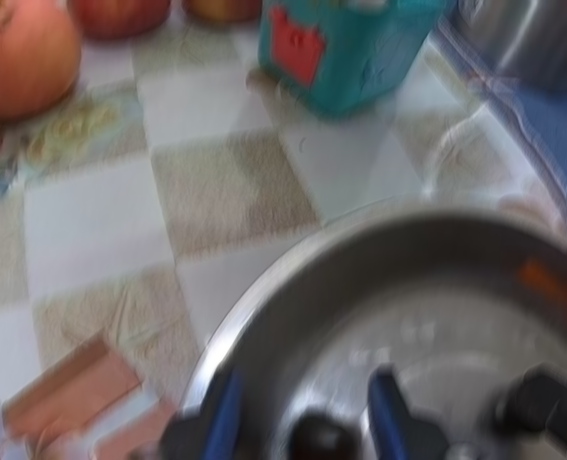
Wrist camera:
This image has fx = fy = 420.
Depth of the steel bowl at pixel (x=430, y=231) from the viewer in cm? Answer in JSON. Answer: {"value_cm": 16.7}
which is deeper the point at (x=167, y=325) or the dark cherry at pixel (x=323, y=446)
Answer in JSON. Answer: {"value": "point at (x=167, y=325)"}
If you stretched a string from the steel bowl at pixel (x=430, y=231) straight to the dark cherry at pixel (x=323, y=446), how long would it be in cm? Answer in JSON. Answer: {"value_cm": 9.5}
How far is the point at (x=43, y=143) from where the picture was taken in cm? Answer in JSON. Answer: {"value_cm": 19.5}
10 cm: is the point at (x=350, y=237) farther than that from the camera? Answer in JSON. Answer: {"value": true}
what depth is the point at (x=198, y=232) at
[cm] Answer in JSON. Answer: {"value_cm": 18.0}
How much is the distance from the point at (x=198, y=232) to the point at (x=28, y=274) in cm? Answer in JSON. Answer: {"value_cm": 7.9}
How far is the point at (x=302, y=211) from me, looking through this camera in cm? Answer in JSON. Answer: {"value_cm": 19.3}
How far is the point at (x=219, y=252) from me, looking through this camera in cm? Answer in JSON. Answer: {"value_cm": 17.7}
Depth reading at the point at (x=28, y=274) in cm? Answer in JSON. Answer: {"value_cm": 16.0}
